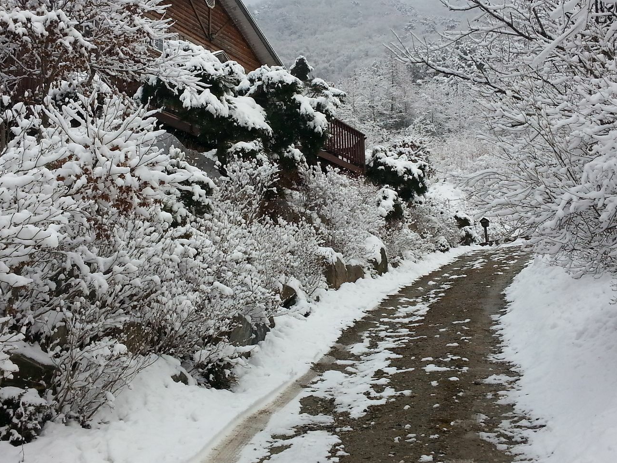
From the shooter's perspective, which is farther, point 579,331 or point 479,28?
point 579,331

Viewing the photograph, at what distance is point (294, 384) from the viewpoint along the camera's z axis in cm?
792

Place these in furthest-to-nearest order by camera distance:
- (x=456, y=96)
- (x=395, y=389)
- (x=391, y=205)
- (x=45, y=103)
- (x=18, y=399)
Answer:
(x=391, y=205) → (x=456, y=96) → (x=395, y=389) → (x=45, y=103) → (x=18, y=399)

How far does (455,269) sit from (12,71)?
1553 cm

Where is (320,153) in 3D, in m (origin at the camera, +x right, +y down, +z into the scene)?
(0.39, -2.42, 16.50)

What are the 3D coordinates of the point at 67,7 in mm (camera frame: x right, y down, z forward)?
(-3841, -3571, 8255)

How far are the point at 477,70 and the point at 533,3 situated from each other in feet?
3.32

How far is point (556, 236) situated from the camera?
579cm

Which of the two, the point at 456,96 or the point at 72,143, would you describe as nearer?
the point at 72,143

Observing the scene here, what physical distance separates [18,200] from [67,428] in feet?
8.13

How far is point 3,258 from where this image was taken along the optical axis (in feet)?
13.2

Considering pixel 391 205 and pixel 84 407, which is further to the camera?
pixel 391 205

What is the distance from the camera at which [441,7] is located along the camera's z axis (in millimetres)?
6433

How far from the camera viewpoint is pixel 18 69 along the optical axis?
8508 mm

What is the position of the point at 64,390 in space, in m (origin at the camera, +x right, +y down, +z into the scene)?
(-2.32, 1.50, 5.26)

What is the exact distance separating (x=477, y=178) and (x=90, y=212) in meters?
4.21

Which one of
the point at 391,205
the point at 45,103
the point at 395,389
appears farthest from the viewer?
the point at 391,205

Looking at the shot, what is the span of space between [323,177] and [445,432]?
32.0 ft

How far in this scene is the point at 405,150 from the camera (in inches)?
911

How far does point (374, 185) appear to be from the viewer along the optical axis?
2034 centimetres

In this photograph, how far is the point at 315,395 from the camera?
744cm

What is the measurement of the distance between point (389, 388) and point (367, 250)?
902 centimetres

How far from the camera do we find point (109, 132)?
18.3 ft
